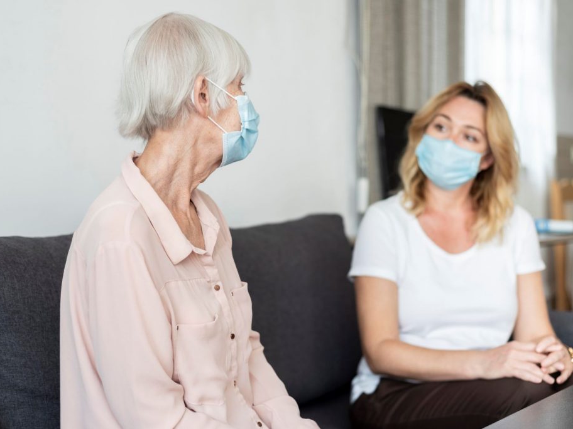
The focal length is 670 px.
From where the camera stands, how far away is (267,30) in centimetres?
232

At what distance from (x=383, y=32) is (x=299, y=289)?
1434 mm

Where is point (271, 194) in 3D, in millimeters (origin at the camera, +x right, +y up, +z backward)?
(-54, 69, -2347)

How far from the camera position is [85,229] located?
3.40 feet

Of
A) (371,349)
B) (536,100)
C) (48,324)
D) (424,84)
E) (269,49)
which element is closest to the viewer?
(48,324)

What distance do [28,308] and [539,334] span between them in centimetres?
130

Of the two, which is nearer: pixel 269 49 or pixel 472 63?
pixel 269 49

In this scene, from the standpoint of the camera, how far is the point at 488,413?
4.94 ft

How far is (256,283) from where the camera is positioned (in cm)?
173

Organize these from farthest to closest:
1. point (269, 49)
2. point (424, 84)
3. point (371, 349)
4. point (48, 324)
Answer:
point (424, 84) > point (269, 49) > point (371, 349) > point (48, 324)

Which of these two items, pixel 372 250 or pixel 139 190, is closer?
pixel 139 190

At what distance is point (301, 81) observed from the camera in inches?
97.4

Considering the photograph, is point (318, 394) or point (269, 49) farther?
point (269, 49)

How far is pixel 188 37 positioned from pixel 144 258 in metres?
0.37

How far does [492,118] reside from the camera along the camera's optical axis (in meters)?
1.91

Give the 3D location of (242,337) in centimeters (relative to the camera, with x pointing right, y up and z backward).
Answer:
(-8, -23, -125)

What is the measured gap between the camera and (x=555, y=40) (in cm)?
447

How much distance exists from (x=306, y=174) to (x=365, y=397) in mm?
1051

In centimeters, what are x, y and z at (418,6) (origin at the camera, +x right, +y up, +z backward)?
(60, 95, -304)

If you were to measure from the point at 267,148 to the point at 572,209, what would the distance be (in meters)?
2.82

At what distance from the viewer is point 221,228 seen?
136cm

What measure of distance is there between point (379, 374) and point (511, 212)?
62 cm

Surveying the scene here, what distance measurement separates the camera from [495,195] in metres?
1.94
